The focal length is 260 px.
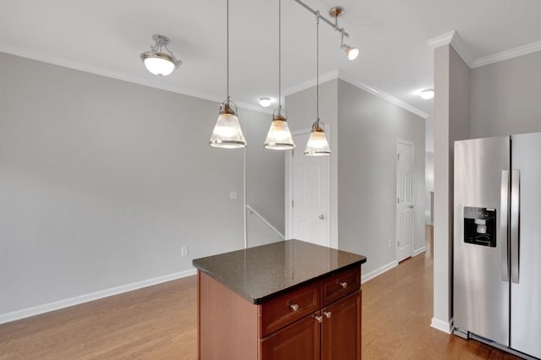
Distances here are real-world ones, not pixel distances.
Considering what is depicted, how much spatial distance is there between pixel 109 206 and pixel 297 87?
2.96 meters

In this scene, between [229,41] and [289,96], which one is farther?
[289,96]

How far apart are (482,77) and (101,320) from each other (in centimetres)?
488

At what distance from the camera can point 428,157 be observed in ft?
28.1

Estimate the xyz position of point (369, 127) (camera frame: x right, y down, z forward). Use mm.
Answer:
(1448, -770, 3727)

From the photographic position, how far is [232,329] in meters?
1.34

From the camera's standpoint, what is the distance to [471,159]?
7.28 feet

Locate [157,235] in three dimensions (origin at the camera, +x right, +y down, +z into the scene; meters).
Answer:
(-1.55, 0.76, 3.52)

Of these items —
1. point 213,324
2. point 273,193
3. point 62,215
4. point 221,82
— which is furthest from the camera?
point 273,193

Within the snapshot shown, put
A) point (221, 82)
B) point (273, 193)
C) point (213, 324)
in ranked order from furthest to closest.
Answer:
point (273, 193) > point (221, 82) > point (213, 324)

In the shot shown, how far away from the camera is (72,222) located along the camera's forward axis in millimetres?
2902

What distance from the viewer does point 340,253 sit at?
1.84m

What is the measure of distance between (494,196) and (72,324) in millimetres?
4041

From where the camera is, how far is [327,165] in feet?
10.9

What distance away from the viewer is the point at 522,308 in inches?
78.4

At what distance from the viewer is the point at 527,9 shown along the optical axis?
204cm

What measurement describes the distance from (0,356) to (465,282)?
3.95 meters

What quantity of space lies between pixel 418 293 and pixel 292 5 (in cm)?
348

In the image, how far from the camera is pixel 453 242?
2.41 meters

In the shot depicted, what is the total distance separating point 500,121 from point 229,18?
9.86 feet

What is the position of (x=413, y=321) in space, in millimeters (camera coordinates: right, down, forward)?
(1442, 1425, 2574)

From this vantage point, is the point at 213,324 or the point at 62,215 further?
the point at 62,215

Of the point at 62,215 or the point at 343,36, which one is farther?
the point at 62,215
